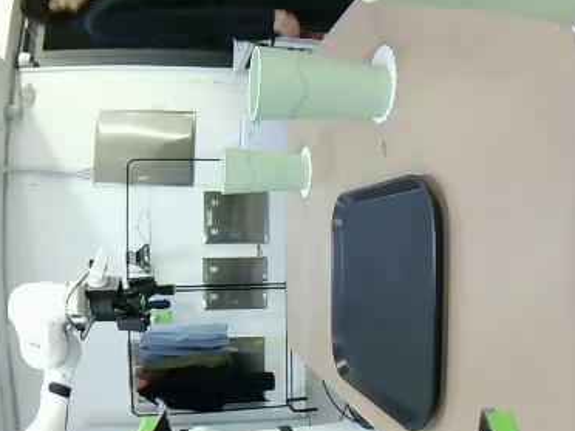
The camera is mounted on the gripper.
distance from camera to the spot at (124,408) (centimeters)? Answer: 413.6 centimeters
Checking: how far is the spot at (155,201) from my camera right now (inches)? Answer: 171.7 inches
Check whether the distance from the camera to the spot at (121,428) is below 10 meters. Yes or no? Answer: yes
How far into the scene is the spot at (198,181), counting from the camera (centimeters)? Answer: 444.7 centimeters
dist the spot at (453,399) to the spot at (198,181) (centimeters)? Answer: 408.2 centimeters
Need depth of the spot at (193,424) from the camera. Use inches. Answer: 165.7 inches
